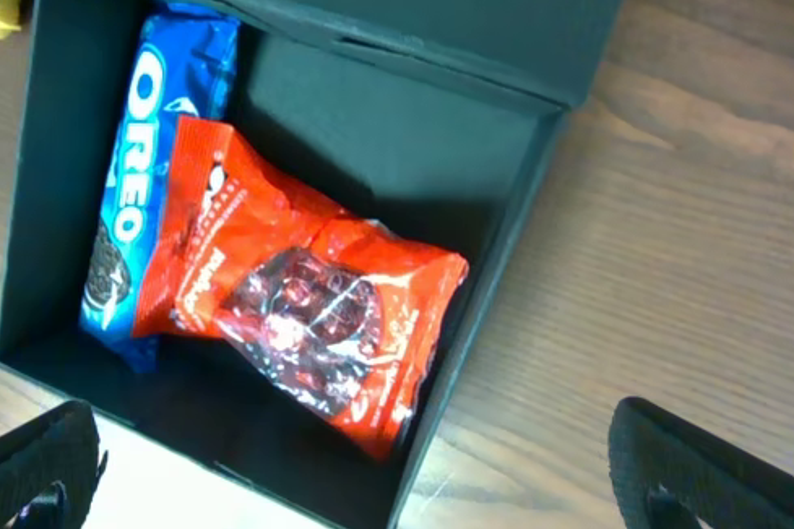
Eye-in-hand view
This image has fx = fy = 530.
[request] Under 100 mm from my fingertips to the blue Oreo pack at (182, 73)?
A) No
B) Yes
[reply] A) No
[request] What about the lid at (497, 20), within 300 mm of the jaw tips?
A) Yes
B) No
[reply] A) Yes
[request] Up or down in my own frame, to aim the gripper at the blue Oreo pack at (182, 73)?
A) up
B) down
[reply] A) up
